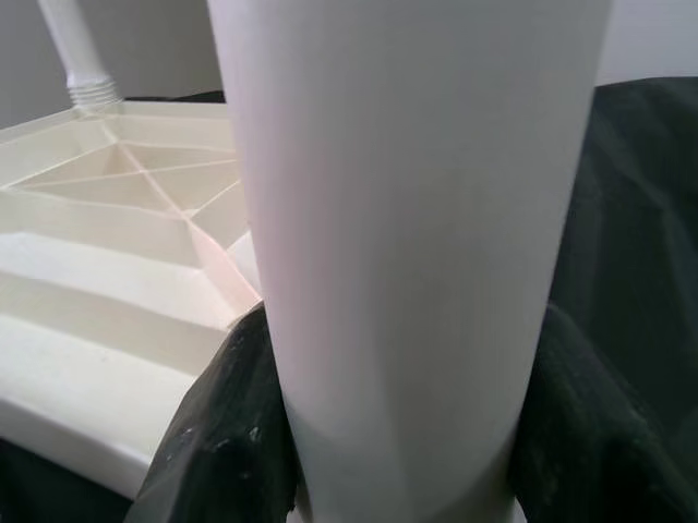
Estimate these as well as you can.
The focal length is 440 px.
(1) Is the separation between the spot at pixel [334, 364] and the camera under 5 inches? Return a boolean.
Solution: True
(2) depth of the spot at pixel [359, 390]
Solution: About 2.1 inches
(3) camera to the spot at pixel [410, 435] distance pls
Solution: About 2.2 inches
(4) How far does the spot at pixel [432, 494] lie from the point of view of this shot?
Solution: About 2.4 inches
